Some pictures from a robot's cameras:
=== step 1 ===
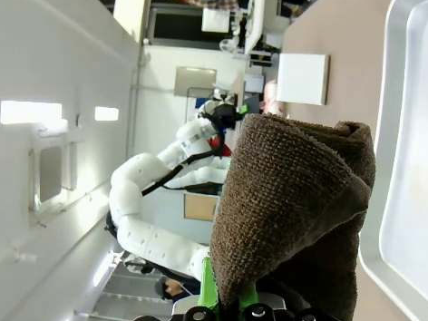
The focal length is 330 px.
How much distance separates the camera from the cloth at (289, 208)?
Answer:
About 0.12 m.
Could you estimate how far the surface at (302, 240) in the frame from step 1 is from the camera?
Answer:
About 0.12 m.
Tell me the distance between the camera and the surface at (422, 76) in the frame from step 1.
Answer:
About 0.33 m.
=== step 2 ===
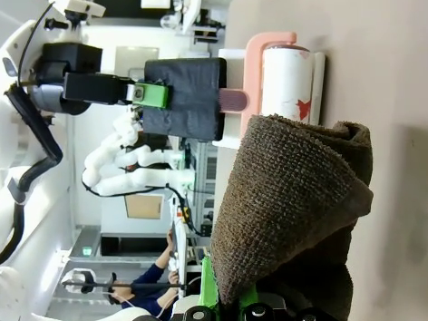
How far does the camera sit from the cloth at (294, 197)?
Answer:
About 0.12 m.
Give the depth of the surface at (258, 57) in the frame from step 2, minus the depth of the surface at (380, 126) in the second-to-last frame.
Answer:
-0.07 m.
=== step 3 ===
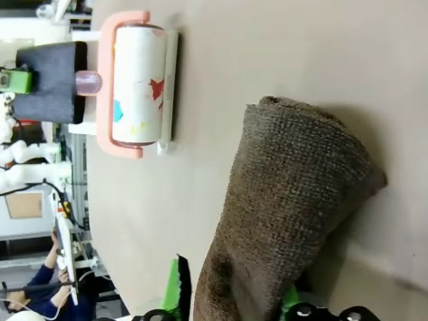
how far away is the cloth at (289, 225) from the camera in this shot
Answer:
About 0.12 m.
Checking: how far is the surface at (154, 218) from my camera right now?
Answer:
About 0.38 m.
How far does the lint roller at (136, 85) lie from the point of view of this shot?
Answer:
About 0.28 m.
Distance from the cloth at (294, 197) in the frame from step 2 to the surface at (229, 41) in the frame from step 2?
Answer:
About 0.66 m.
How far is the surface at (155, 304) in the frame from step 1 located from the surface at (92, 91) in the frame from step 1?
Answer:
About 3.12 m.
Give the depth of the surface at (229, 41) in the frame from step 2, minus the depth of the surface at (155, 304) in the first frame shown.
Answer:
-3.75 m.
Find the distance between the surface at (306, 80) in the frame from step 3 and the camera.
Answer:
About 0.18 m.
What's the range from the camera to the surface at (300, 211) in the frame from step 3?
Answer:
About 0.12 m.
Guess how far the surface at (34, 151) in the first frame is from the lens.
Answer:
About 2.77 m.
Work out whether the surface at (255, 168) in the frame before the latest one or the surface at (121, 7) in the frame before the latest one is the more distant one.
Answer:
The surface at (121, 7) in the frame before the latest one.
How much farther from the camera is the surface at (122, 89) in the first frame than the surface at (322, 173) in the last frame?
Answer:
5.33 m.
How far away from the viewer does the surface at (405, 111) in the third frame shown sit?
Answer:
About 0.13 m.
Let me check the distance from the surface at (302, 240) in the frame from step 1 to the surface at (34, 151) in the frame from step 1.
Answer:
About 3.15 m.
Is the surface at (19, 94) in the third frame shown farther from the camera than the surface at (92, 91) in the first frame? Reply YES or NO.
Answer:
NO.
